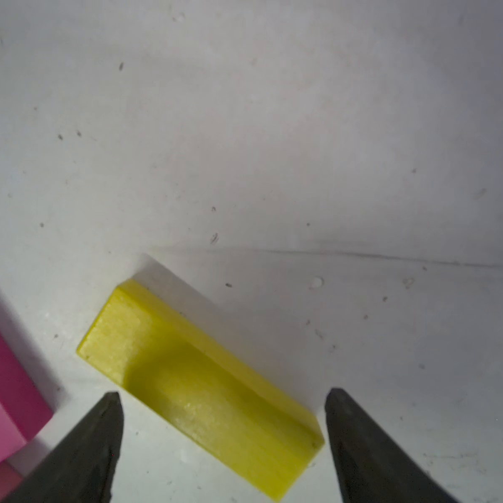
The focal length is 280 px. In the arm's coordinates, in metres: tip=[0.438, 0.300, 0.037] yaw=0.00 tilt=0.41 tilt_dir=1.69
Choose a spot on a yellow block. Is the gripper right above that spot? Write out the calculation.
Yellow block: at (198, 383)
Going straight down, the gripper lands at: (223, 401)
Offset right in the picture ~ -0.008 m
Offset up in the picture ~ 0.005 m
Picture right, in the arm's axes = (cos(yaw), sin(yaw)) = (cos(0.00), sin(0.00)) = (1.000, 0.000)
Picture up, in the arm's axes = (-sin(yaw), cos(yaw)) = (0.000, 1.000)
Move = offset right * picture right + offset up * picture up = -0.008 * (1.000, 0.000) + 0.005 * (0.000, 1.000) = (-0.008, 0.005) m
New position = tip + move = (0.438, 0.300) + (-0.008, 0.005) = (0.430, 0.305) m
Distance to move = sqrt((-0.008)**2 + 0.005**2) = 0.009 m
Lined up (within 0.02 m)? 0.009 < 0.02, so yes
